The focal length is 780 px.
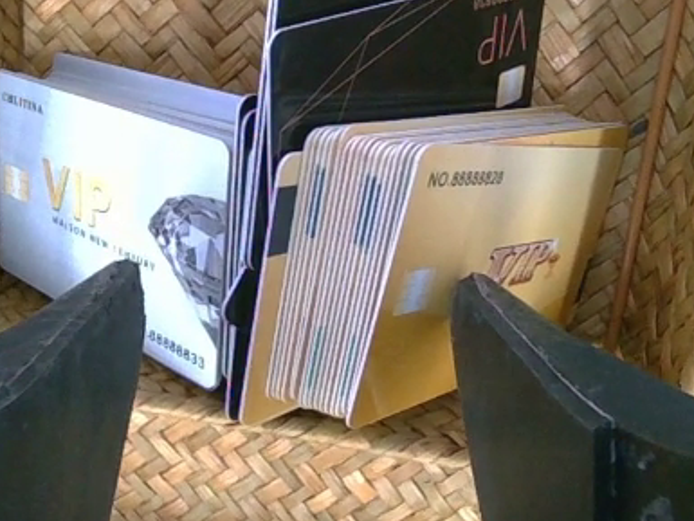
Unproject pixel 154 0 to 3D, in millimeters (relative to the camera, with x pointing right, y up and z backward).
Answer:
(-49, 66, -191)

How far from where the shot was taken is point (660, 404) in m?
0.086

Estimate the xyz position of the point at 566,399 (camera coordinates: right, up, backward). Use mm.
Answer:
(24, -15, -88)

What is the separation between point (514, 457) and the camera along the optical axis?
10.9 centimetres

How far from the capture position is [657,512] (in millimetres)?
66

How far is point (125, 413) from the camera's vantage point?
0.137 m

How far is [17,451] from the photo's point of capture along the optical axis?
87 millimetres

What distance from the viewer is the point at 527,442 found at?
102 mm

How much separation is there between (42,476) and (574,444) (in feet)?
0.204

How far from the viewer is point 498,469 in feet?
0.388

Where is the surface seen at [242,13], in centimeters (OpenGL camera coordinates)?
(-2.6, 6.1, -18.8)

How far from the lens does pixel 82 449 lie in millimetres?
111

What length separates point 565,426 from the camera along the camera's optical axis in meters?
0.087
